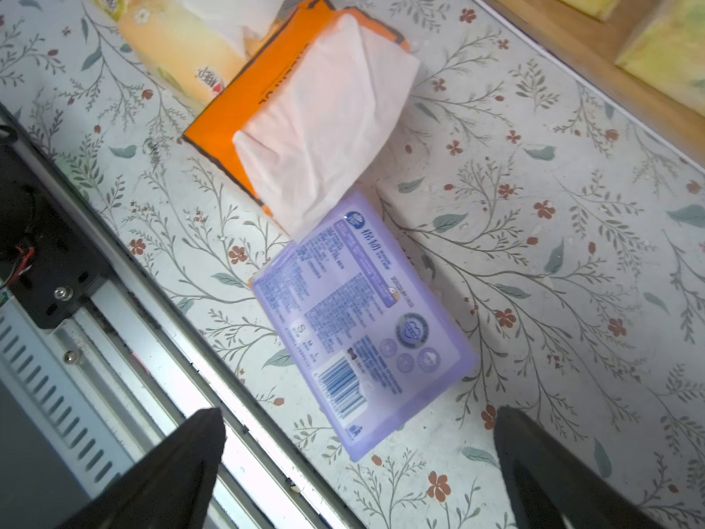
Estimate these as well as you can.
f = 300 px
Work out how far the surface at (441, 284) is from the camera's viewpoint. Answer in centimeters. 25.1 cm or so.
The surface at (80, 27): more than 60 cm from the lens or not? no
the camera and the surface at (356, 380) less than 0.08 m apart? no
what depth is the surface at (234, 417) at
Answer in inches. 9.7 in.
